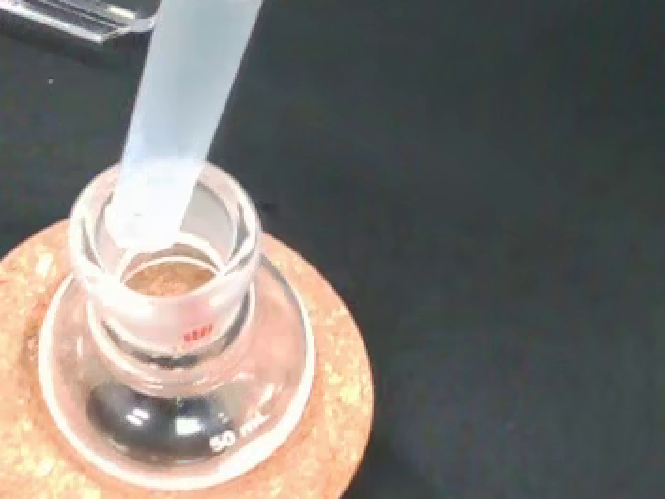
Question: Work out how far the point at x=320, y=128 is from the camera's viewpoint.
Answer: 12.1 inches

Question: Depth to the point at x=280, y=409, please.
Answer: 8.4 inches

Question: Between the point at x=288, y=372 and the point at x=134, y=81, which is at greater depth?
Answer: The point at x=134, y=81

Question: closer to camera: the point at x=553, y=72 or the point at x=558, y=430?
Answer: The point at x=558, y=430

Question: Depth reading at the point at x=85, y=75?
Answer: 11.5 inches

